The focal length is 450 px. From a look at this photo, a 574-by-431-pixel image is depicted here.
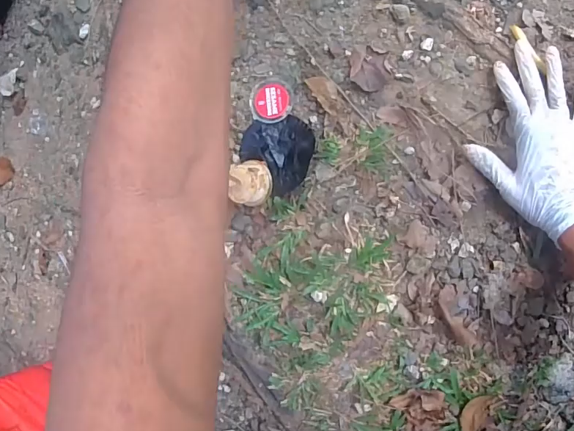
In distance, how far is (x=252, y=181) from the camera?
47.7 cm

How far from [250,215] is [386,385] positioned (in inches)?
10.25

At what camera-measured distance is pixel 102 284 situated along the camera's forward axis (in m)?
0.173

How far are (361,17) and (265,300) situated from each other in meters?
0.335

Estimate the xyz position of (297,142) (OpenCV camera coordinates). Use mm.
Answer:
(11, -78, 477)

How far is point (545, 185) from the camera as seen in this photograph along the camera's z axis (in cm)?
40.0

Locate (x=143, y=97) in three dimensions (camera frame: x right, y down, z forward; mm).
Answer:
(-66, -55, 197)

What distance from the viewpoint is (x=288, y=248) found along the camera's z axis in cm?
50.0

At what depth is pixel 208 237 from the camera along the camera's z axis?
8.27 inches

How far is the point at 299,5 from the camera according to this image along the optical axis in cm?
45.7

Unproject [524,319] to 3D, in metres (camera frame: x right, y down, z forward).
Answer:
(0.272, 0.120, 0.456)

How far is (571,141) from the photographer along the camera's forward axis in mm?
392

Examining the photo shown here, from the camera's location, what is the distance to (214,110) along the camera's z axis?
0.230m

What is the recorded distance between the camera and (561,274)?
44.5 cm
